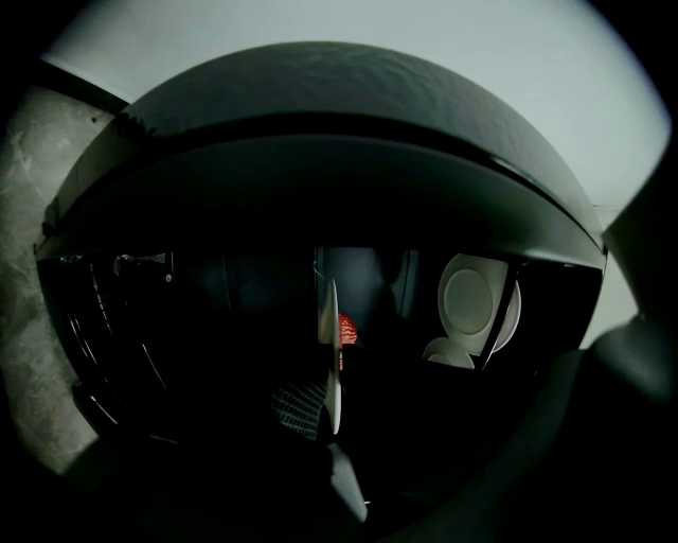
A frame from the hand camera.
Measured from the camera, the closer of the spot at pixel (468,326) and the spot at pixel (439,344) is the spot at pixel (468,326).
Of the spot at pixel (465,287) and the spot at pixel (443,293), the camera is closer to the spot at pixel (465,287).
In this image, the depth of the spot at pixel (465,286) is roughly 187 millimeters.
